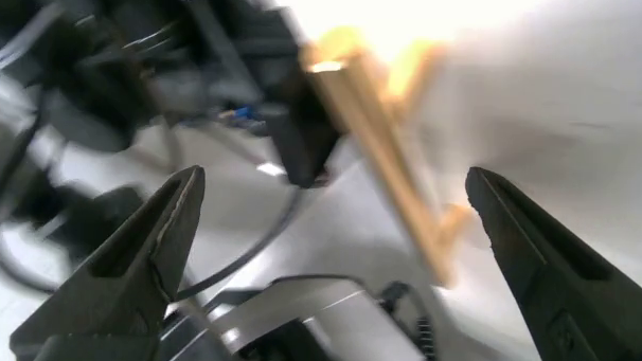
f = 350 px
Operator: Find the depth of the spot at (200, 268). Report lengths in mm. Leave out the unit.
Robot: 836
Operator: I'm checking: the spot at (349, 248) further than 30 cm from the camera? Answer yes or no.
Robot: yes
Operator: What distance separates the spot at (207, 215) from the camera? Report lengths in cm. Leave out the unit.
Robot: 75.5
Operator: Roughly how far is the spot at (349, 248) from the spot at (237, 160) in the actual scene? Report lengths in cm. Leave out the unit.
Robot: 32.6
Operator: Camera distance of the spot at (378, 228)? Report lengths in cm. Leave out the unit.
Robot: 80.4
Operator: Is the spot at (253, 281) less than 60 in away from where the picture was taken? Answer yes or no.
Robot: yes
